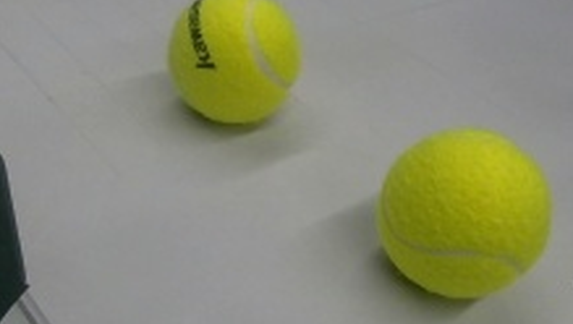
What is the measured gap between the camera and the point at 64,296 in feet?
0.666

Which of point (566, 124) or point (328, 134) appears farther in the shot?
point (566, 124)

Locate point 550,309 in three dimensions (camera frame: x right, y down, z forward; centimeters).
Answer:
(11.5, 6.5, 24.4)

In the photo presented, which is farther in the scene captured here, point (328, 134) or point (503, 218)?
point (328, 134)

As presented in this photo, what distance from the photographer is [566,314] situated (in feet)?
0.798

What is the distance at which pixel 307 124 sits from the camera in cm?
32.1

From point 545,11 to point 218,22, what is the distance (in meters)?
0.398

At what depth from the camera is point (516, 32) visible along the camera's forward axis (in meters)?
0.490

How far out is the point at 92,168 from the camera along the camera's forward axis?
26.0cm

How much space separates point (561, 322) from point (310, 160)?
138 millimetres

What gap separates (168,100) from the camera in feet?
1.033

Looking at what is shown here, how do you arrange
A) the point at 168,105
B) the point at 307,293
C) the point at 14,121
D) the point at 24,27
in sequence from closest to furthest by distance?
the point at 307,293
the point at 14,121
the point at 168,105
the point at 24,27

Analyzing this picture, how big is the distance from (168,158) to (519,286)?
0.173 metres

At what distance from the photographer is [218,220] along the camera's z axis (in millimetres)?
249

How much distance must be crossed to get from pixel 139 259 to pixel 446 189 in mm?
121

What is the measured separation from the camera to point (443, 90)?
385 millimetres

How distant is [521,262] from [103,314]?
0.514 feet

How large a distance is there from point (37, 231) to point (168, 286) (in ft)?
0.194

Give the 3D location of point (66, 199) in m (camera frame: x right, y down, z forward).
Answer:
(-0.095, 0.016, 0.242)

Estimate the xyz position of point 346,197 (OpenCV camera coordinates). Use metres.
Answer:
(0.029, 0.018, 0.278)

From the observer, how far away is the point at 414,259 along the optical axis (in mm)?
215

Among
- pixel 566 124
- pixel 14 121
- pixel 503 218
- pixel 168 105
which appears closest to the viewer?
pixel 503 218

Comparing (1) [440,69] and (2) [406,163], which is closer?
(2) [406,163]
